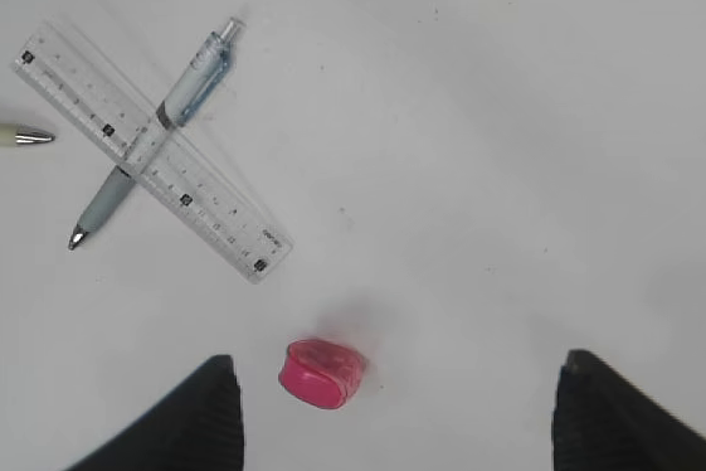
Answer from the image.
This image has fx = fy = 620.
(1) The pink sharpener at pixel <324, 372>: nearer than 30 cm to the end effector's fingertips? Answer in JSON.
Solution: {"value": true}
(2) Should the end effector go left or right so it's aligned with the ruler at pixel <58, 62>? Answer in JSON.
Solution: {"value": "left"}
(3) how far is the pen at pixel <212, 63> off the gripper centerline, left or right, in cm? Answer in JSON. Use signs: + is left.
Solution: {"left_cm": 8.5}
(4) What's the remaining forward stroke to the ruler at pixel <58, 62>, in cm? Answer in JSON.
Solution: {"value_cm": 21.9}
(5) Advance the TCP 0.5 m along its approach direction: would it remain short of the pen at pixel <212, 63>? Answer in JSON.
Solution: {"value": false}
